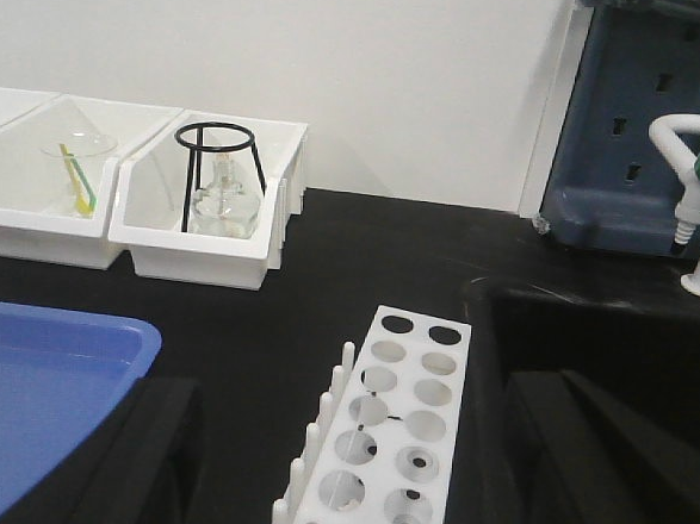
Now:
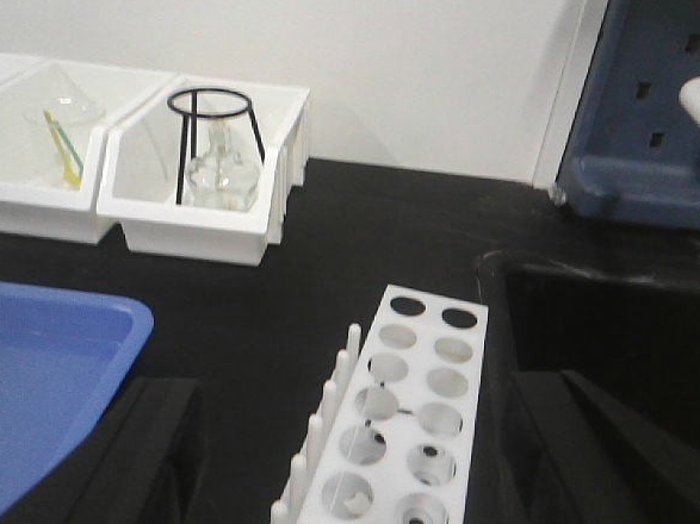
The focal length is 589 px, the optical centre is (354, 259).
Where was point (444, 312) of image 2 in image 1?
[430, 330]
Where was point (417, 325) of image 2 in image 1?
[406, 341]
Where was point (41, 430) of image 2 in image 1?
[56, 441]
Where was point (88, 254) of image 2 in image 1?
[99, 278]
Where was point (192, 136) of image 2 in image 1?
[198, 168]
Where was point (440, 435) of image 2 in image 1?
[426, 438]
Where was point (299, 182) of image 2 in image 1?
[298, 211]
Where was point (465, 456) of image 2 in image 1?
[448, 457]
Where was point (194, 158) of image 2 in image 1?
[199, 189]
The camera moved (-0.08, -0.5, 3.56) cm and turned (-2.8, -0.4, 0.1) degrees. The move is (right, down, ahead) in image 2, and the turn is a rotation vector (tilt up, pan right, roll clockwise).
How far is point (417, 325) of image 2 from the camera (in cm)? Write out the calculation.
Match in image 1: (406, 341)
Lens distortion: small
Corrected for the turn = (406, 341) rotated by (2.8, 0.4, -0.1) degrees = (410, 312)
Shift in y = 312 - 325 = -13 px
Pixels from centre = 312 - 259 = 53 px
Depth = (focal length * move down - pixels from centre * move ahead) / shift = (589 * (-0.5) - 53 * 3.56) / (-13) = (-294.5 - 188.68) / (-13) = -483.18 / (-13) = 37.2 cm
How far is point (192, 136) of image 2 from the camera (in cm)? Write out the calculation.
Match in image 1: (198, 168)
Lens distortion: small
Corrected for the turn = (198, 168) rotated by (2.8, 0.4, -0.1) degrees = (201, 139)
Shift in x = 201 - 192 = 9 px, too small to triangulate
Depth by eye ~ 57.1 cm
